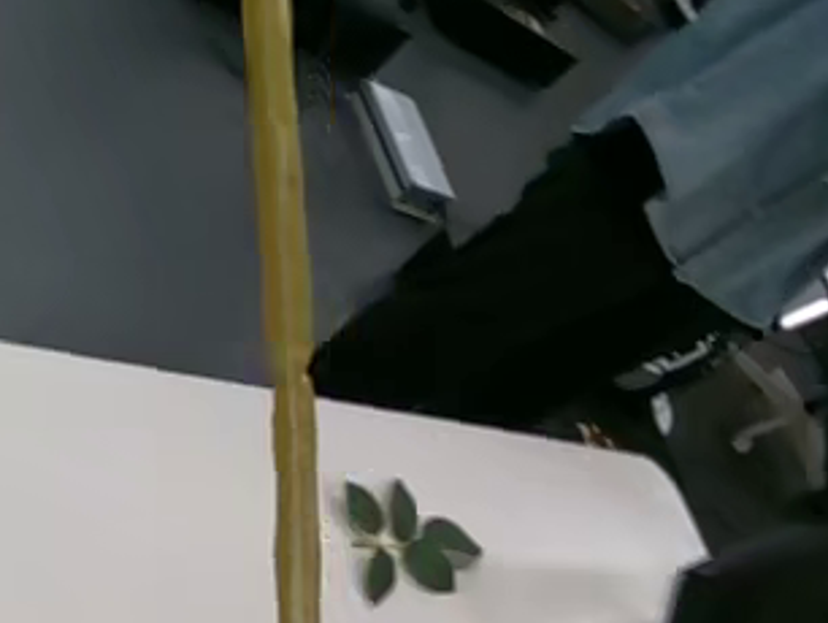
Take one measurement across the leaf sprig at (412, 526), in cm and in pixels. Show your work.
Physical size ≈ 8.1 cm
Edges: (405, 486), (423, 588)
Size in the image = √((423 − 405)² + (588 − 486)²) = 104 px
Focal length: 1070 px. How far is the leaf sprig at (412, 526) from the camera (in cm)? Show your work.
Distance = focal length × physical size ÷ size in the image = 1070 × 8.1 ÷ 104 = 83.3 cm
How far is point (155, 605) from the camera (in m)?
0.608
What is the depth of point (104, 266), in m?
1.914
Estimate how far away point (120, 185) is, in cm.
205.9
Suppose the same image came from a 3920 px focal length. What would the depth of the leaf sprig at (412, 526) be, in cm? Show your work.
Distance = focal length × physical size ÷ size in the image = 3920 × 8.1 ÷ 104 = 305.3 cm
